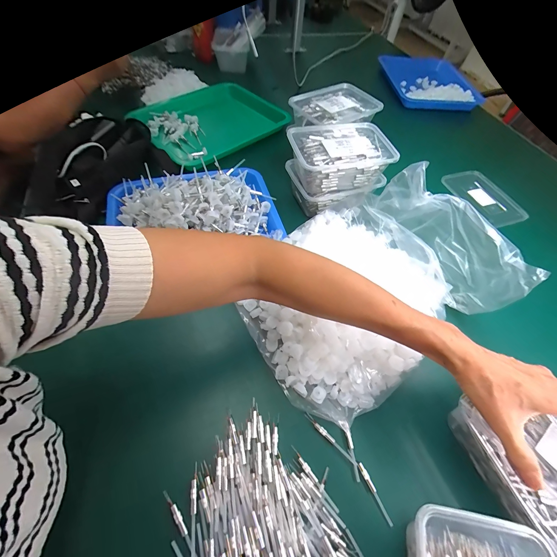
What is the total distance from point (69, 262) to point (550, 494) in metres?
0.448

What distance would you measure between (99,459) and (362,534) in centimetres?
30.2

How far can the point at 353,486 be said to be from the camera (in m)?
0.301

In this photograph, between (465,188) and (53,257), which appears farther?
(465,188)

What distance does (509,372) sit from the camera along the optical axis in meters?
0.255

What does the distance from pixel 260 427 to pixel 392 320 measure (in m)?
0.200

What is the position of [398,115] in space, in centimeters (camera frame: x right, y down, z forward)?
(39.2, -53.5, 87.0)

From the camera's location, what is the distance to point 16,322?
147 millimetres

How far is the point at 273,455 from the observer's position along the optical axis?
0.973ft

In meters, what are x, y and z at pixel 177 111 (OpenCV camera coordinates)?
(-0.257, -0.424, 0.674)

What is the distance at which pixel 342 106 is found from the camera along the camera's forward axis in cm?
54.6

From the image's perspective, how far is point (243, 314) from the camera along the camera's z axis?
1.321 ft

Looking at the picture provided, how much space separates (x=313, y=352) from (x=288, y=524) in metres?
0.169

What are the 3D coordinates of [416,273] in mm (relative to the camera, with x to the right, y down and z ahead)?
(228, -9, 437)

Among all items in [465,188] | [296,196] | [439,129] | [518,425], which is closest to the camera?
[518,425]

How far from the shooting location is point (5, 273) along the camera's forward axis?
0.140m

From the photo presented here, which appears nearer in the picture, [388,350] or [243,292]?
[243,292]

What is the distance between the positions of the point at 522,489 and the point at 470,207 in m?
0.333

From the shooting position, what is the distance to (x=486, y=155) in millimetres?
846

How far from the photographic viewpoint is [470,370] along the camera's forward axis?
252 millimetres

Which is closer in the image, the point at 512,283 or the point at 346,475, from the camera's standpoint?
the point at 346,475

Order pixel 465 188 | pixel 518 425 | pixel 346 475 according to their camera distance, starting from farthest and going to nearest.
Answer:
pixel 465 188 → pixel 346 475 → pixel 518 425

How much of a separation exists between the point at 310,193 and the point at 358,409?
0.362 metres
